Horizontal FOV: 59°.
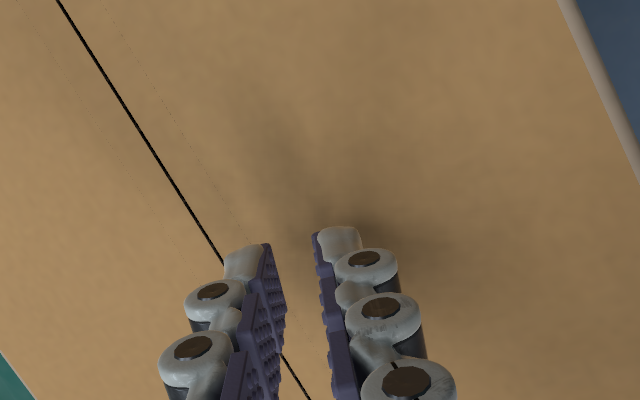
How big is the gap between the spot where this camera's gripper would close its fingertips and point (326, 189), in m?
0.038

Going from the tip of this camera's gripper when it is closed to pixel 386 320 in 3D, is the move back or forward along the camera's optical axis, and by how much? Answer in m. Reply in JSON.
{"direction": "back", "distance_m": 0.040}

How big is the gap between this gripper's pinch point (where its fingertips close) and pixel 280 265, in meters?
0.039

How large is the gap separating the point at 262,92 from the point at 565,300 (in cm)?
10.5

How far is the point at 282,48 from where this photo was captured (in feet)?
0.519

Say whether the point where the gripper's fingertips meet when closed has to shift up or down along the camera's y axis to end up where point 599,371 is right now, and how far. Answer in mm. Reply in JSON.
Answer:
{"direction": "down", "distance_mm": 24}

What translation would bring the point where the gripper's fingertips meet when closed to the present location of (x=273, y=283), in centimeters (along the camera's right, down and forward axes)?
(-0.7, -0.4, 0.4)

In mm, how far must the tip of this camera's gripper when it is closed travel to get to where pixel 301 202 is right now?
37

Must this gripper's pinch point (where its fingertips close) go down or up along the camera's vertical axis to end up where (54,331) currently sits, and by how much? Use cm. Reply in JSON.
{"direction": "down", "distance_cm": 2.6}

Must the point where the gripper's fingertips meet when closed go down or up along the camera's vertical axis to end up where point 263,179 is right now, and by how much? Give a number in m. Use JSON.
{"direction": "up", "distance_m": 0.033}

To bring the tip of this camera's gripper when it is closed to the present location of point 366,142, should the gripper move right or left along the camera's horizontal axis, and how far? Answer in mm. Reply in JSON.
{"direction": "right", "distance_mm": 19}

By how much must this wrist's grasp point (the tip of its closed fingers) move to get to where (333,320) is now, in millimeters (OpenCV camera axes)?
(8, -2, -31)

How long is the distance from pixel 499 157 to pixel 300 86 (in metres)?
0.058

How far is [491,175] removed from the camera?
0.154m

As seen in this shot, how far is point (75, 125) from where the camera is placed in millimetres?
188

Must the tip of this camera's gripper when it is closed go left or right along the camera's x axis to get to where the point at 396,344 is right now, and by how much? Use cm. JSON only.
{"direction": "right", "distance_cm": 2.0}

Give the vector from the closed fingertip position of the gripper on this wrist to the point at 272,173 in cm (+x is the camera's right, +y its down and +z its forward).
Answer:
(-0.9, -3.5, 2.6)

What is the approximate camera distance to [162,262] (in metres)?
0.199

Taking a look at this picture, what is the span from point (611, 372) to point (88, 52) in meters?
0.185

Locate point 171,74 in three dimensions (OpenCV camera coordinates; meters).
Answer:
(-0.045, -0.038, 0.171)
